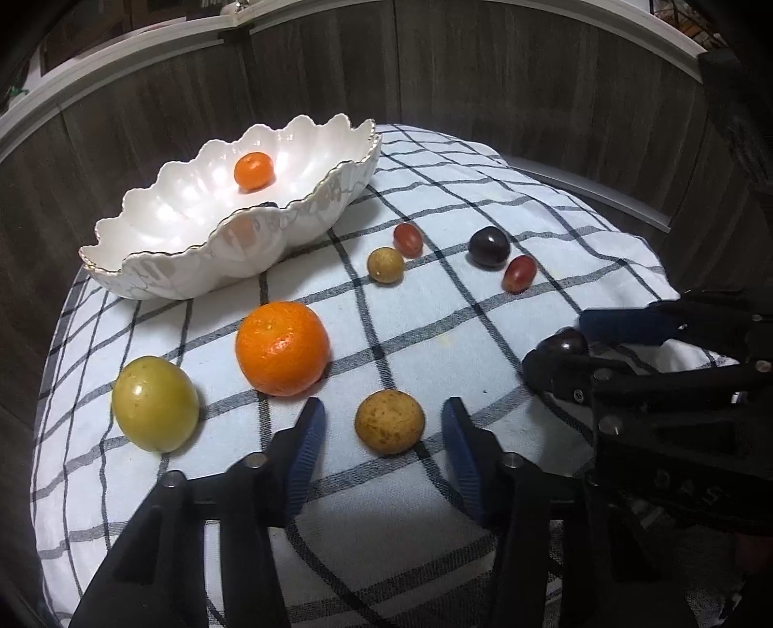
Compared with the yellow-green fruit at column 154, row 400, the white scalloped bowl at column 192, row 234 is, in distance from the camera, farther.
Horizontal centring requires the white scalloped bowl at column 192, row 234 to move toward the right.
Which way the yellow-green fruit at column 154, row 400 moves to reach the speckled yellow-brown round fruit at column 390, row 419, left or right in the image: right.
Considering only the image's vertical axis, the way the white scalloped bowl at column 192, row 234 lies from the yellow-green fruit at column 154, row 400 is up.
